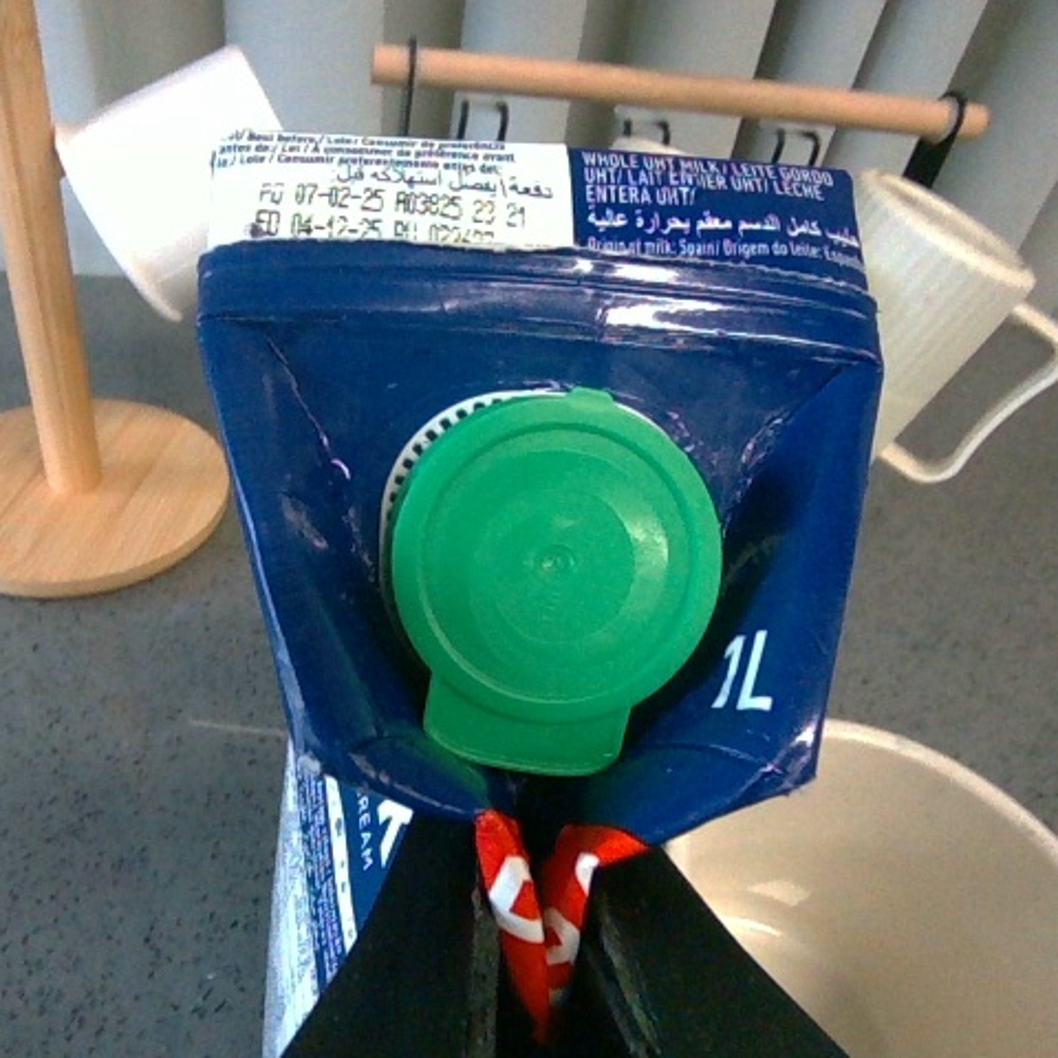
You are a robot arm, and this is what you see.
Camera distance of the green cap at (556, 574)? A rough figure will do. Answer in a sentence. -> The estimated depth of the green cap at (556, 574) from the camera is 0.08 meters.
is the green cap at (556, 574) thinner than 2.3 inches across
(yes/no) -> Yes.
